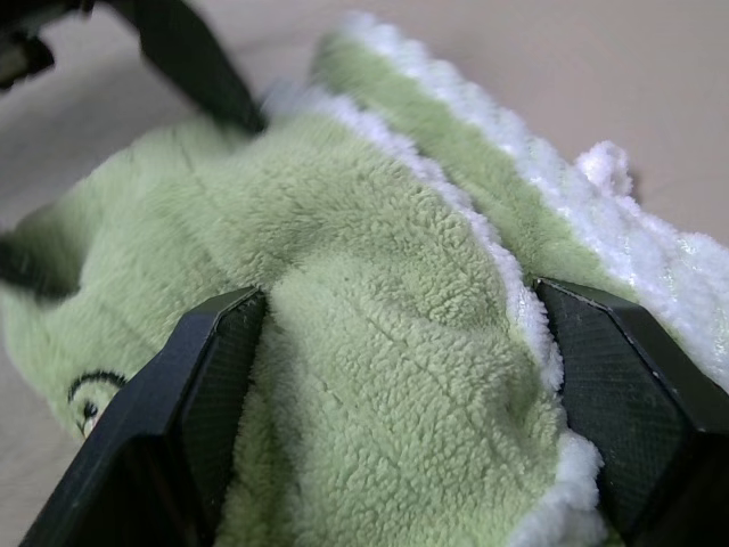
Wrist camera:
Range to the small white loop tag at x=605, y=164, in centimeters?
11.8
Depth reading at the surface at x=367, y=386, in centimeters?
7.8
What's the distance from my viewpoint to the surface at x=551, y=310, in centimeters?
8.9
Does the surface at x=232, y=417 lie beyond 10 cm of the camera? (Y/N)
N
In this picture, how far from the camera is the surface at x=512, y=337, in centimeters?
8.6
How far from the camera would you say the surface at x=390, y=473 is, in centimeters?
7.1
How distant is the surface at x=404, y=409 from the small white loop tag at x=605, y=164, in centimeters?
8.9
